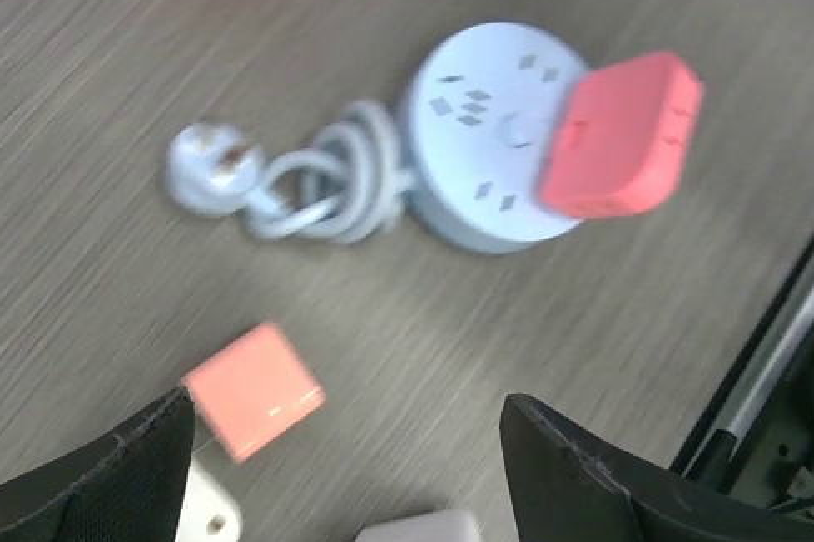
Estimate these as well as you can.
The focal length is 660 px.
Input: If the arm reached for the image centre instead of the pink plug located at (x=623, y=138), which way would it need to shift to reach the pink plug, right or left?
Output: right
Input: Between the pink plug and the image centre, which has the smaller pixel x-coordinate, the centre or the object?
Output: the centre
